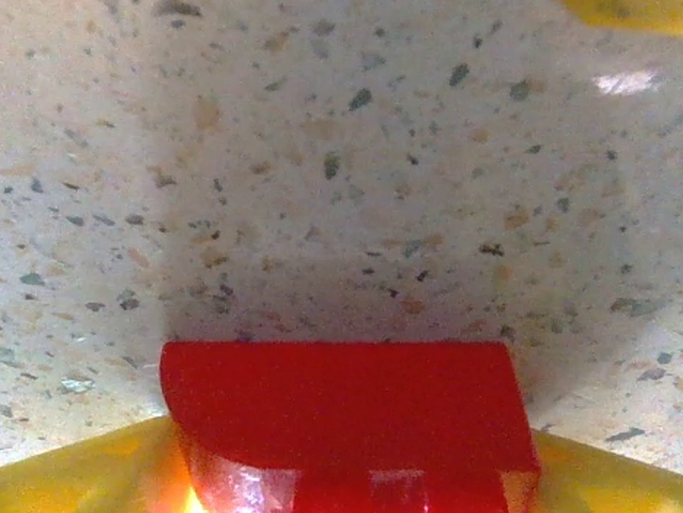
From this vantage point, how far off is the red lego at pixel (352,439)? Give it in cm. 6.8cm
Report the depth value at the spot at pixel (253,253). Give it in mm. 70mm
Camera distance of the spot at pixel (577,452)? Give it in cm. 7.8cm
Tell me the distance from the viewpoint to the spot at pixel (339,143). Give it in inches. 2.4in
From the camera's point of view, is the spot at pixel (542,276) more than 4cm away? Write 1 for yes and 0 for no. 1
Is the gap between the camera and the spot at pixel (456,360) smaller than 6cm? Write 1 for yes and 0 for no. 0
